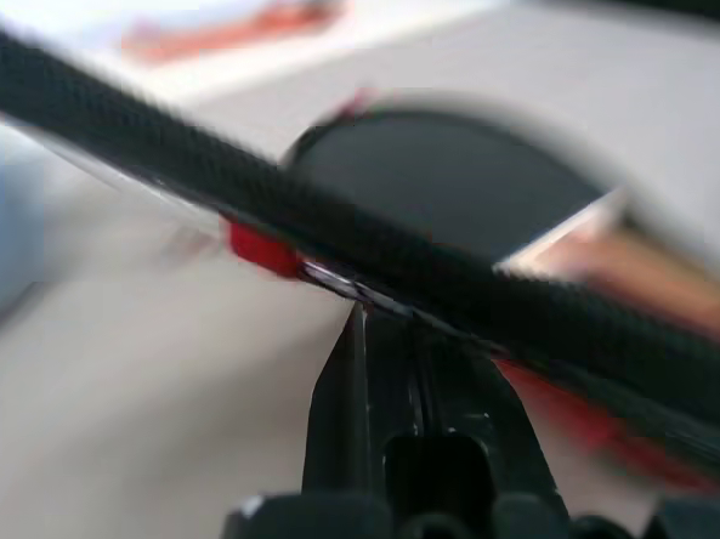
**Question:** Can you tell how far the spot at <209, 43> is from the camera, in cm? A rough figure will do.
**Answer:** It's roughly 43 cm from the lens.

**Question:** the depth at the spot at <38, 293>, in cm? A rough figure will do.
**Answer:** 20 cm from the camera.

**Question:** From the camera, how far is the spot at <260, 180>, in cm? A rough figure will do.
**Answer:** The depth is 7 cm.

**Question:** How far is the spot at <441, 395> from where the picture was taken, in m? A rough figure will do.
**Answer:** Estimated at 0.07 m.

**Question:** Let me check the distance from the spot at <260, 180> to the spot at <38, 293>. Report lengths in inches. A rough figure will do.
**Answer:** They're about 7 in apart.

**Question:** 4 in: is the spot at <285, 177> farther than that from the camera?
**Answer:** Nope

